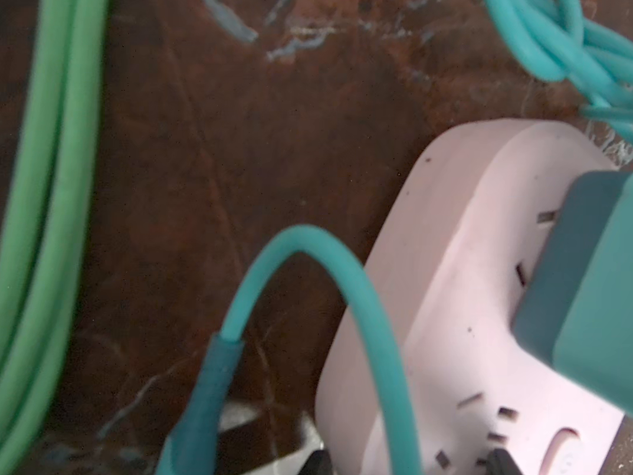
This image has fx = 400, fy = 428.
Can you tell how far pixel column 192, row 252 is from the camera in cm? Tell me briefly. Depth: 8.8 centimeters.
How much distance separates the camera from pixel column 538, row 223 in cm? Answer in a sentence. Pixel column 538, row 223 sits about 7.8 centimeters away.
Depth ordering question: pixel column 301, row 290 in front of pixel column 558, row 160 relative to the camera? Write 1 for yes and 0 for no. 0
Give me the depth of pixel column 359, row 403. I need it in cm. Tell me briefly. Depth: 8.2 centimeters.
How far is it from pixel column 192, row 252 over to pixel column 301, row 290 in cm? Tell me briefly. roughly 2.5 centimeters
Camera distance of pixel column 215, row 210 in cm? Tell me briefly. 8.8 centimeters from the camera.
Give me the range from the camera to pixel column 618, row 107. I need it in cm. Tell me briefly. Somewhere near 7.2 centimeters.
